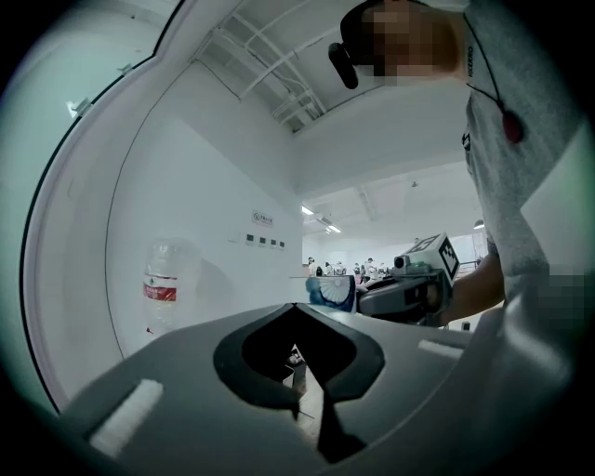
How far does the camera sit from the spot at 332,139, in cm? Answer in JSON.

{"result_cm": 173.5}

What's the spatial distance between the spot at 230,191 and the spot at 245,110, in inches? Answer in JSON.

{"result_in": 48.4}

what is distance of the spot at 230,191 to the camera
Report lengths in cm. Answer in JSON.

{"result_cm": 105.7}

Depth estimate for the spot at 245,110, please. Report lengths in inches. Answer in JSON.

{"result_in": 52.6}

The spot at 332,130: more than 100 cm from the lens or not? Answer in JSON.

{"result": true}

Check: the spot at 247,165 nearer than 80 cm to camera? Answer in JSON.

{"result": false}

